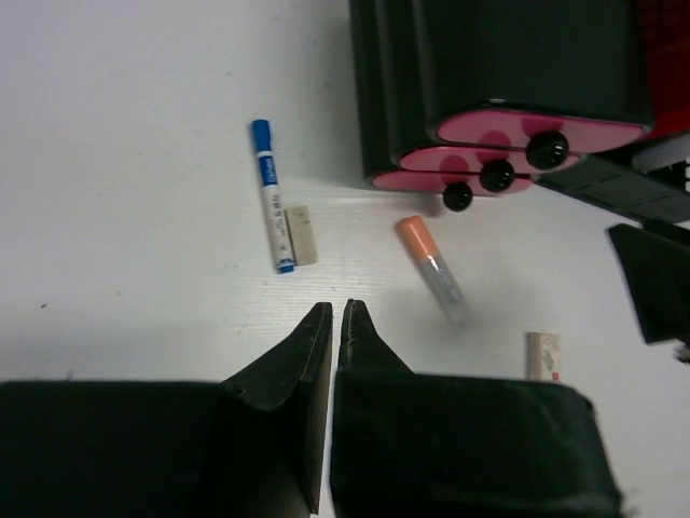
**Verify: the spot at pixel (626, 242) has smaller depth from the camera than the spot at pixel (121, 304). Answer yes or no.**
yes

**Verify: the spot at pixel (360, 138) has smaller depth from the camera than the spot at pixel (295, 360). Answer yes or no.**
no

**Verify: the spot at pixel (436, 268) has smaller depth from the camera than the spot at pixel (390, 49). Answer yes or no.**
no

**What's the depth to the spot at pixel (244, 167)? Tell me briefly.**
38.6 centimetres or so.

